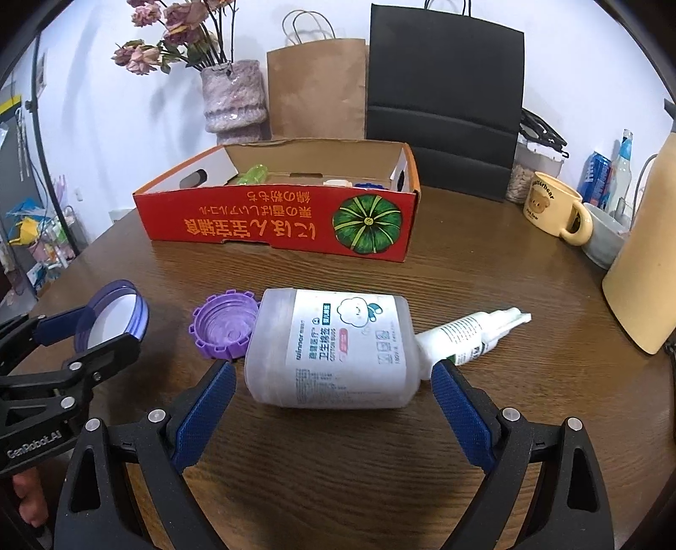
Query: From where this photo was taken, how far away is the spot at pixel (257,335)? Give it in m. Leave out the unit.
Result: 0.118
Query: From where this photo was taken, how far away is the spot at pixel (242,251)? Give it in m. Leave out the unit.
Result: 0.249
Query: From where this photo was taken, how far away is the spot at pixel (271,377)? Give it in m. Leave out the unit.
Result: 0.108
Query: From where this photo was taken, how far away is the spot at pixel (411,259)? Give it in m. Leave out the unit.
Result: 0.235
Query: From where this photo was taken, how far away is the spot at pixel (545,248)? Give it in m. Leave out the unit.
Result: 0.260
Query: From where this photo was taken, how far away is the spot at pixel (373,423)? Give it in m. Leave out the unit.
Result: 0.127
